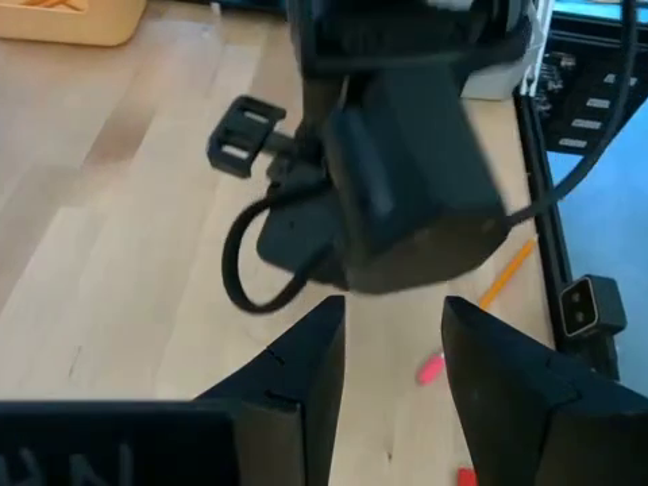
To be aimed dead at the orange pencil at column 432, row 369, I should move in my camera view down.
I need to move sideways to line up with the orange pencil at column 432, row 369, and the move is 5.4 centimeters to the right.
